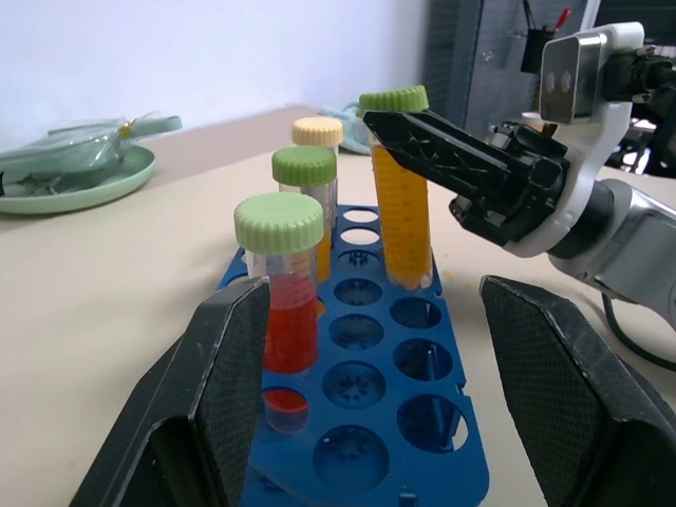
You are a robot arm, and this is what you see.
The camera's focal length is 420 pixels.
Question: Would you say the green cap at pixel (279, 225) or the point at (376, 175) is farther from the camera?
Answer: Comparing the point at (376, 175) and the green cap at pixel (279, 225), the more distant object is the point at (376, 175).

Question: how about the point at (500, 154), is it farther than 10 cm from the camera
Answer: Yep

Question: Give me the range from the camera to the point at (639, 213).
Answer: The point at (639, 213) has a depth from the camera of 21.4 cm.

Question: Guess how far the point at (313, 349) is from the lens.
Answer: The point at (313, 349) lies at roughly 18.6 cm from the camera.

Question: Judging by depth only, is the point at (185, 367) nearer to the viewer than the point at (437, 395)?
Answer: Yep

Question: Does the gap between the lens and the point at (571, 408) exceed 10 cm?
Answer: Nope

